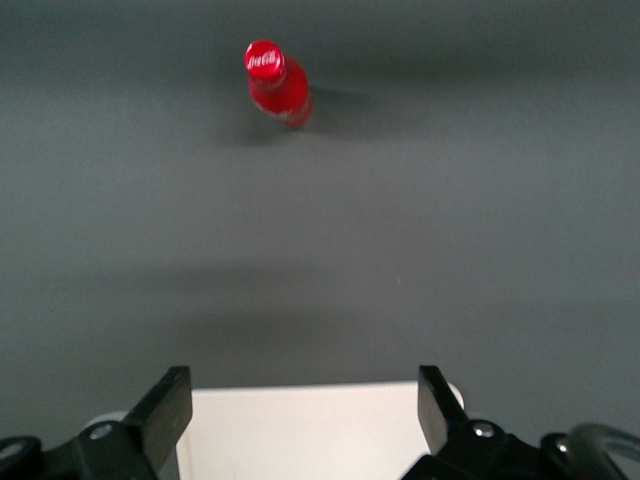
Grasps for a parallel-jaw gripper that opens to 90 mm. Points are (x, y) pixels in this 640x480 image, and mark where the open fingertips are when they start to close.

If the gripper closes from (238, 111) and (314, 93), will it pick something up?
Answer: No

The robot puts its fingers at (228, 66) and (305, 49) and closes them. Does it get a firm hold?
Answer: Yes

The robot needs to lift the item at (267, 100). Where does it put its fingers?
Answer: [[273, 24], [286, 124]]

